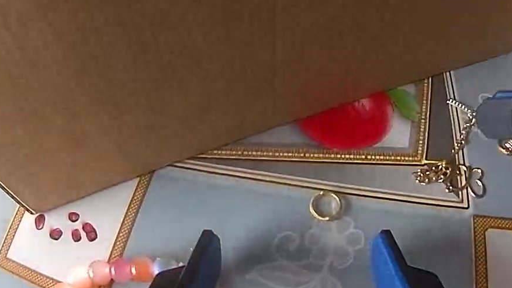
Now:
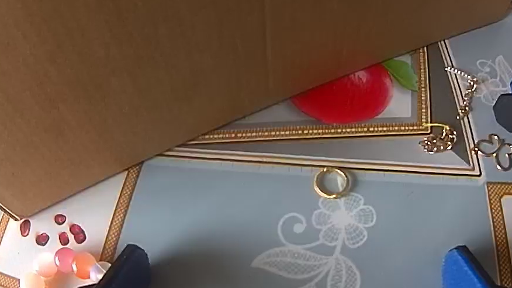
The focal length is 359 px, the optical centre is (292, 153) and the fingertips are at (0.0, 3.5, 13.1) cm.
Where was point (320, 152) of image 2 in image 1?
[319, 175]
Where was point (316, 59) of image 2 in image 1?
[323, 88]
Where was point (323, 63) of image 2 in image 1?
[329, 90]
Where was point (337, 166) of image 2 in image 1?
[333, 190]
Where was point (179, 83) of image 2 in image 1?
[194, 104]
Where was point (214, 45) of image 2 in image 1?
[229, 73]
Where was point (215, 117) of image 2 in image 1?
[224, 135]
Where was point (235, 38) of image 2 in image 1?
[249, 68]
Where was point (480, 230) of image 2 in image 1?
[461, 259]
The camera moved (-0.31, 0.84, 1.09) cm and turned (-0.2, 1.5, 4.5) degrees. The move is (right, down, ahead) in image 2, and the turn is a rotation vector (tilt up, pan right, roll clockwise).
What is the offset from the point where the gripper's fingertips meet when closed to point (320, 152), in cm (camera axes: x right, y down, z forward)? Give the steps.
Match in image 1: (319, 175)
Lens distortion: small
Corrected for the turn = (319, 175) rotated by (0.2, -1.5, -4.5) degrees = (311, 172)
Shift in y = 172 − 152 = 20 px
Pixels from centre = 172 − 153 = 19 px
Depth = (focal length × move down − pixels from centre × move ahead) ÷ shift = (359 × 0.84 − 19 × 1.09) ÷ 20 = (301.56 − 20.71) ÷ 20 = 280.85 ÷ 20 = 14.0 cm
Right of the camera = (x − centre x) × depth ÷ focal length = (320 − 292) × 14.0 ÷ 359 = 1.1 cm
Down from the camera = (y − centre y) × depth ÷ focal length = (152 − 153) × 14.0 ÷ 359 = 0.0 cm
From the fingertips = (right, down, depth) − fingertips = (1.1, 0.0, 14.0) − (0.0, 3.5, 13.1) = (1.1, -3.5, 0.9) cm
Between the fingers? no
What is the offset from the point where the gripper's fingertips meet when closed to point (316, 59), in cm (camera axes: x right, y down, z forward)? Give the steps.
Match in image 1: (323, 88)
Lens distortion: small
Corrected for the turn = (323, 88) rotated by (0.2, -1.5, -4.5) degrees = (308, 85)
Shift in y = 85 − 59 = 26 px
Pixels from centre = 85 − 153 = -68 px
Depth = (focal length × move down − pixels from centre × move ahead) ÷ shift = (359 × 0.84 − (-68) × 1.09) ÷ 26 = (301.56 − (-74.12)) ÷ 26 = 375.68 ÷ 26 = 14.4 cm
Right of the camera = (x − centre x) × depth ÷ focal length = (316 − 292) × 14.4 ÷ 359 = 1.0 cm
Down from the camera = (y − centre y) × depth ÷ focal length = (59 − 153) × 14.4 ÷ 359 = -3.8 cm
From the fingertips = (right, down, depth) − fingertips = (1.0, -3.8, 14.4) − (0.0, 3.5, 13.1) = (1.0, -7.3, 1.3) cm
Between the fingers? no
